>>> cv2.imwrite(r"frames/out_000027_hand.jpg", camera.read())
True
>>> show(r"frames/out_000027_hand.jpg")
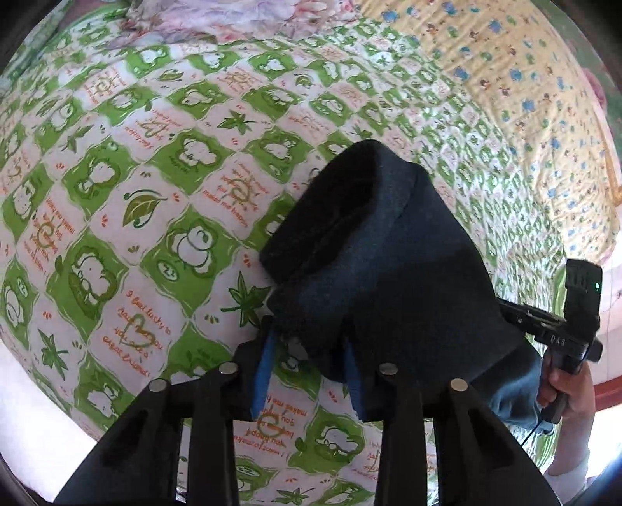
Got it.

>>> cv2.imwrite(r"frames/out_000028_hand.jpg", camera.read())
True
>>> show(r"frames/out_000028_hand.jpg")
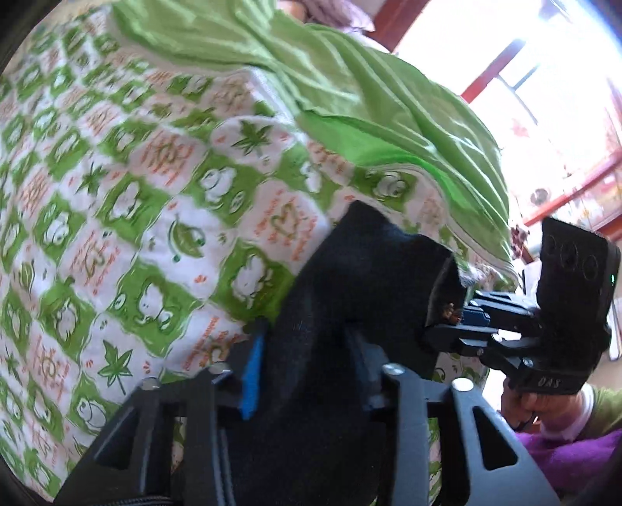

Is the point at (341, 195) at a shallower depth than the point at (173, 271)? No
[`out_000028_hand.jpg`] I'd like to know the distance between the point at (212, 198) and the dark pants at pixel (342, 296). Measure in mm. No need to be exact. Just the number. 92
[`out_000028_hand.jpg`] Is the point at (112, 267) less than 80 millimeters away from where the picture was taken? No
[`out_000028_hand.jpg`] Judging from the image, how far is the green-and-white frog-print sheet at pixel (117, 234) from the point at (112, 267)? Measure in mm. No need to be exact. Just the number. 20
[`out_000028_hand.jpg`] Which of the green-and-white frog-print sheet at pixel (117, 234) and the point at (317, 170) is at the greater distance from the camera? point at (317, 170)
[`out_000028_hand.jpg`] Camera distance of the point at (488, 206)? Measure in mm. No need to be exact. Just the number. 189
